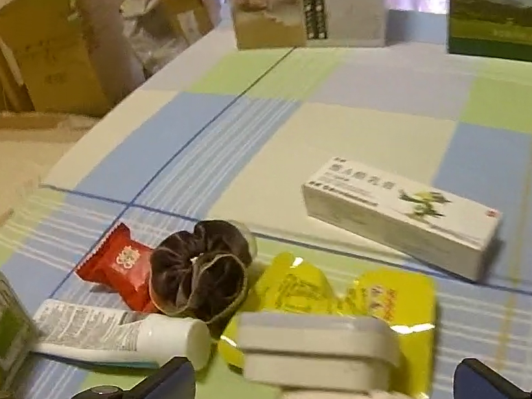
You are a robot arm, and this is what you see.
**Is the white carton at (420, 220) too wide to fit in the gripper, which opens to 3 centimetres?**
Yes.

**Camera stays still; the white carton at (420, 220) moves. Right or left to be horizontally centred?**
Left.

